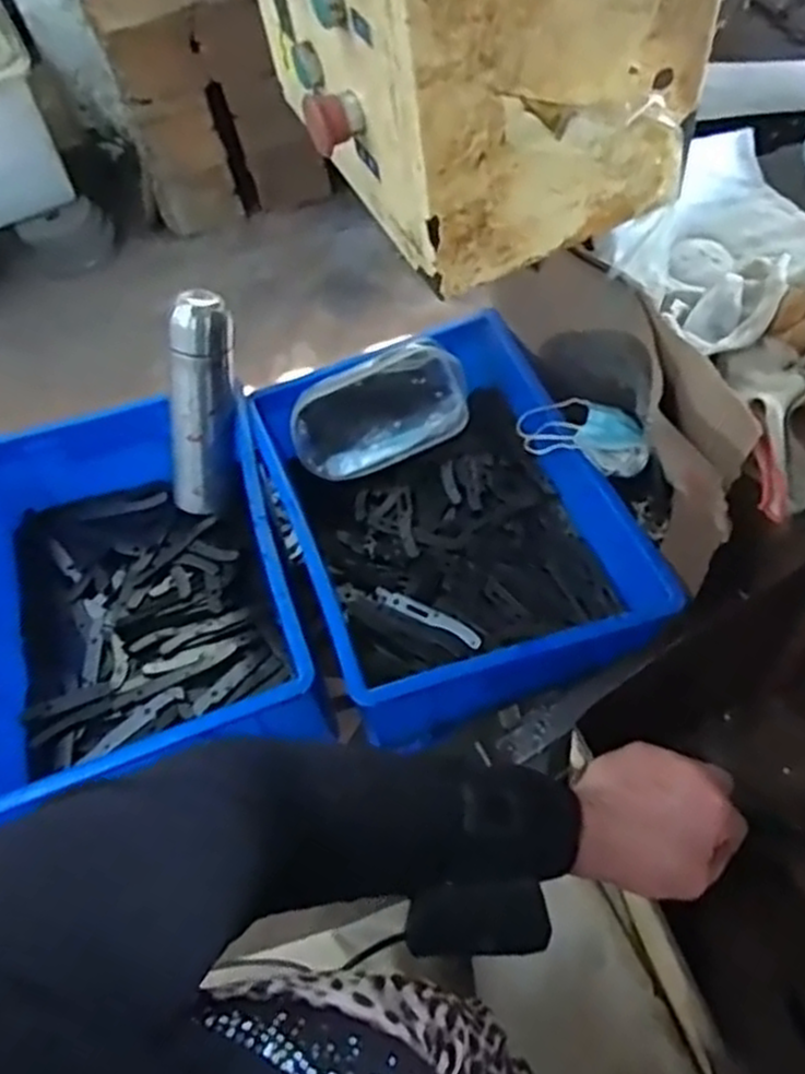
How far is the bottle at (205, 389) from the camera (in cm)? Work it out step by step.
Endpoints: (202, 289), (201, 515)
True span ≈ 23.8 cm
Span in the image = sqrt((202 - 201)^2 + (515 - 289)^2) = 226 px
Focal length ≈ 800 px
Distance = focal length * true span / span in the image = 800 * 23.8 / 226 = 84.2 cm
